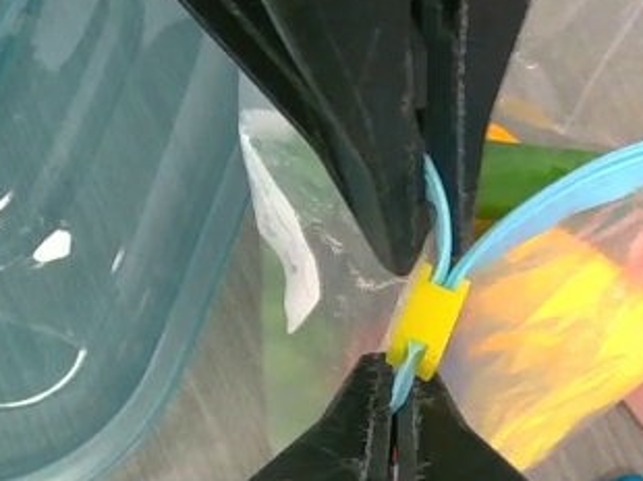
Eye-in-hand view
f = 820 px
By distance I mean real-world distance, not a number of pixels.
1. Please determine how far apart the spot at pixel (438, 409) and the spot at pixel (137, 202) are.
about 27 centimetres
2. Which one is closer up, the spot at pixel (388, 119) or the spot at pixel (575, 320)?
the spot at pixel (388, 119)
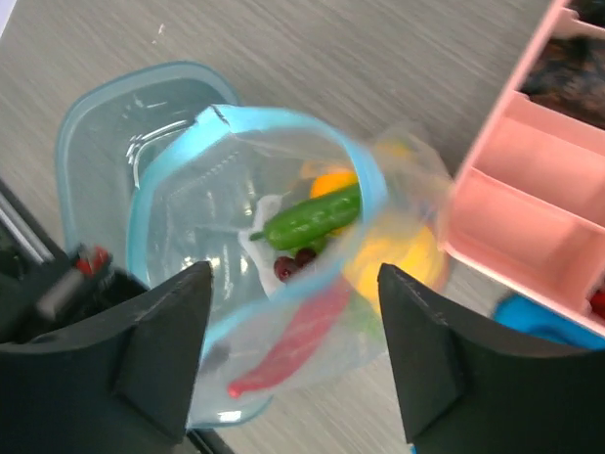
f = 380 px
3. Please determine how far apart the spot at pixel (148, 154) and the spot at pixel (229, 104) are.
about 17 centimetres
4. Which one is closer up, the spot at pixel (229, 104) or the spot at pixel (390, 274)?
the spot at pixel (390, 274)
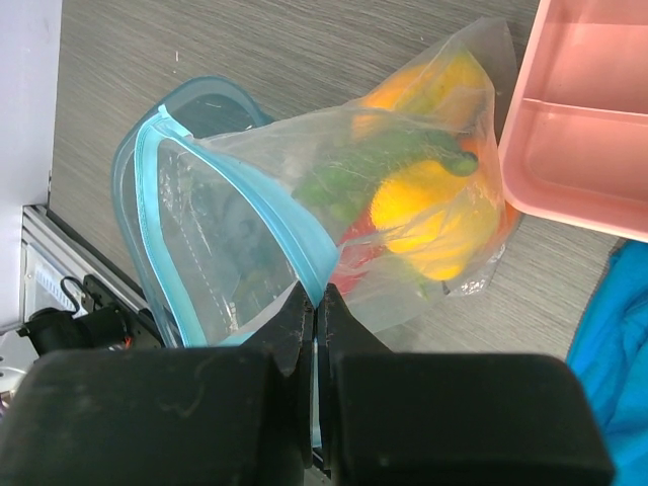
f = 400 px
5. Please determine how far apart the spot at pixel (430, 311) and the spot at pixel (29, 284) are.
about 79 centimetres
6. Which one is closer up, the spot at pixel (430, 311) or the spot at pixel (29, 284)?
the spot at pixel (430, 311)
